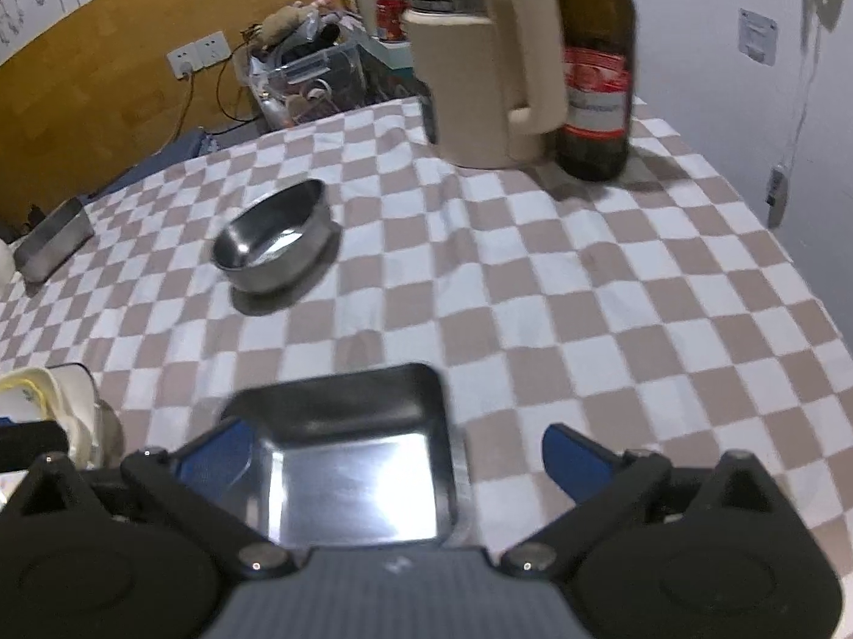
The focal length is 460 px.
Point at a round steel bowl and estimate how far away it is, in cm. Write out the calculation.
Position in the image: (270, 241)
Endpoints: (228, 278), (326, 202)
Apparent span = sqrt((326 - 228)^2 + (278 - 202)^2) = 124 px
True span ≈ 10.1 cm
Depth = focal length * true span / apparent span = 460 * 10.1 / 124 = 37.5 cm
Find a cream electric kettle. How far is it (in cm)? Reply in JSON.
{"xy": [483, 16], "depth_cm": 30.6}
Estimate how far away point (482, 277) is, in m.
0.34
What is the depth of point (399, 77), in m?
0.74
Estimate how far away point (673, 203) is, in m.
0.35
